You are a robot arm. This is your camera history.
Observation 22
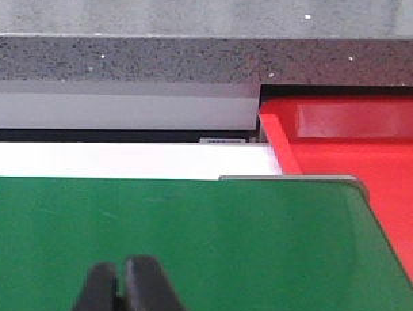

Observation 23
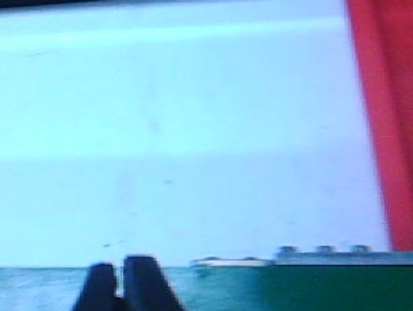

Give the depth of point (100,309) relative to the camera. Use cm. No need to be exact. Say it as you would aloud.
nine centimetres
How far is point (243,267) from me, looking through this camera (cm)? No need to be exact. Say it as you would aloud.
twenty-seven centimetres
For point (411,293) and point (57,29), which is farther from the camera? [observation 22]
point (57,29)
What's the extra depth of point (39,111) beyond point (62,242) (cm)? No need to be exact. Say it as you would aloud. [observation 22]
twenty-two centimetres
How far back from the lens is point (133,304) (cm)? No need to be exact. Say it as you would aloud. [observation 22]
ten centimetres
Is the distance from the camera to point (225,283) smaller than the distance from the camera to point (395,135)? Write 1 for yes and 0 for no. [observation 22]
1
